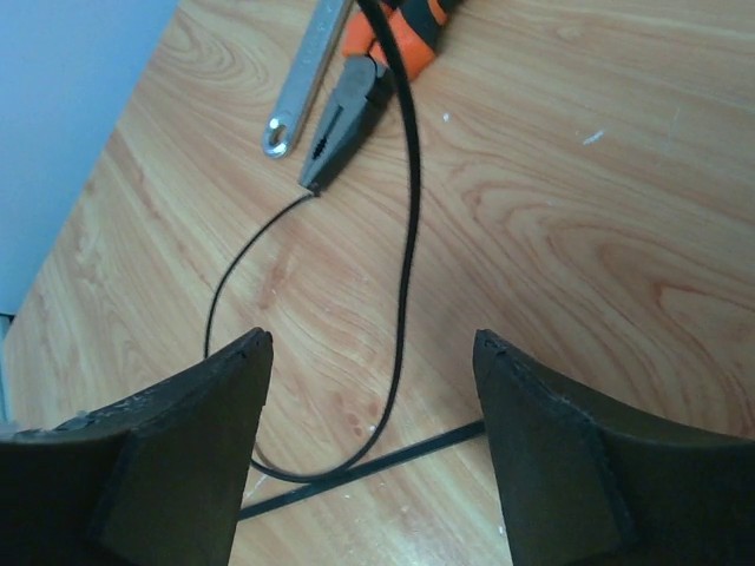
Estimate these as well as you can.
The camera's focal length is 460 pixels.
I want to know how far the pliers at (358, 103) is from the camera. In inches, please. 8.3
